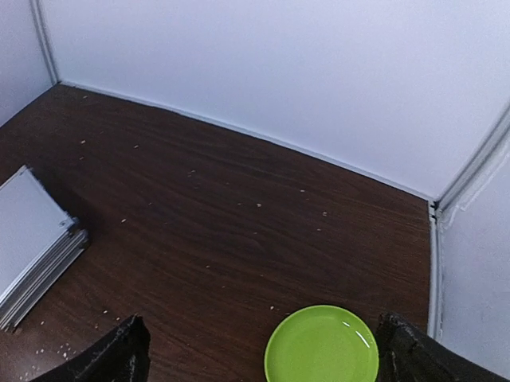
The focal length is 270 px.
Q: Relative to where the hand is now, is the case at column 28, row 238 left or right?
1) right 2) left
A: 2
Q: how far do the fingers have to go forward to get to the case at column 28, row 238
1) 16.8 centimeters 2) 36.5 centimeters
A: 1
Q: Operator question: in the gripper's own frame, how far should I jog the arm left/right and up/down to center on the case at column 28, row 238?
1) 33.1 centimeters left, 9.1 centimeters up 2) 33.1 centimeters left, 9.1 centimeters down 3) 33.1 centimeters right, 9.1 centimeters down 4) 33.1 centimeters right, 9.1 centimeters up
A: 2
